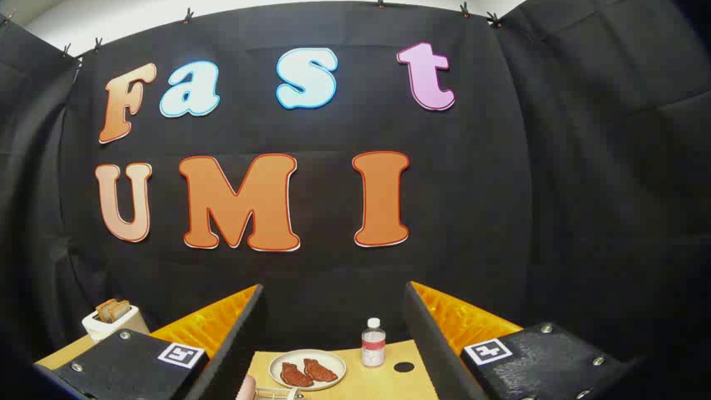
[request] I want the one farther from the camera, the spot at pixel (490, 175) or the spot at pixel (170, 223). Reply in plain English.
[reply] the spot at pixel (490, 175)
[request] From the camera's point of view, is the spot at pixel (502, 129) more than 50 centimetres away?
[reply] yep
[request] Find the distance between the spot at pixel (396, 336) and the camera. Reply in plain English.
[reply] Roughly 75.7 centimetres from the viewpoint.
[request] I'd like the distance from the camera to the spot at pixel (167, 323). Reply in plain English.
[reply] It's 68.7 centimetres away.
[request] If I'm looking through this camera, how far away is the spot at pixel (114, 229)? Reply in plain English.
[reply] Roughly 66.2 centimetres from the viewpoint.
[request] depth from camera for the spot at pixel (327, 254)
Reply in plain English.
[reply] 74.0 centimetres, roughly.
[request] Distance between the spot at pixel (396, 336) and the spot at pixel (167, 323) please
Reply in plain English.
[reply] I'd say 76.6 centimetres.
